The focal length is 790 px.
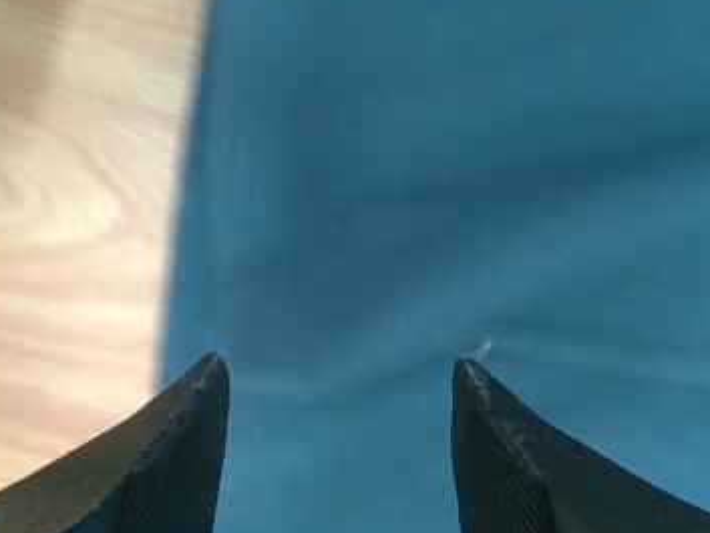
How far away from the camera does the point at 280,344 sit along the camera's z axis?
0.227 metres

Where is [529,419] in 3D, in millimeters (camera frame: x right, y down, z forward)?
(25, 22, 113)

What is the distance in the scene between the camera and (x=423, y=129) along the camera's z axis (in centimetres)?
21.3

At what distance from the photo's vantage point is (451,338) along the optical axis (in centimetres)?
22.9

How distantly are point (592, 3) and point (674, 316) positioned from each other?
0.304 ft

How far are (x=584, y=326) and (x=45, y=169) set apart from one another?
0.519 ft

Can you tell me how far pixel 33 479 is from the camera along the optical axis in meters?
0.089

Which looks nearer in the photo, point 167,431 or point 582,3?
point 167,431

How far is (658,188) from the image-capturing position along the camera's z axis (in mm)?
219

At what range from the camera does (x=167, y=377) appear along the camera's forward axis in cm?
22.9

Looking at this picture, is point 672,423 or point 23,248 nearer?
point 23,248

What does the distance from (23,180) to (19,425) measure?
0.242ft

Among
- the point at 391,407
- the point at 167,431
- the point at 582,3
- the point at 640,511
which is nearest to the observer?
the point at 640,511

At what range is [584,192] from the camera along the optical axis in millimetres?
219

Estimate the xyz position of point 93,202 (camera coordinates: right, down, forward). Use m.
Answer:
(-0.072, -0.018, 0.214)

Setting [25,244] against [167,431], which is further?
[25,244]

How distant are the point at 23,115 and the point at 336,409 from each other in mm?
120

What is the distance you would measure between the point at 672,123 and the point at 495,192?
51 mm

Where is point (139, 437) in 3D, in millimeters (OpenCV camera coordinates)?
(-28, 22, 102)

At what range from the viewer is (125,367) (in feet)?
0.745

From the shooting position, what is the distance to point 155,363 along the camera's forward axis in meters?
0.227

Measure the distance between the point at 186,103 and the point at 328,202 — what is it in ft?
0.152

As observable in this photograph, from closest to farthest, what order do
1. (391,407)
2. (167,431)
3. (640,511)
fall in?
(640,511)
(167,431)
(391,407)
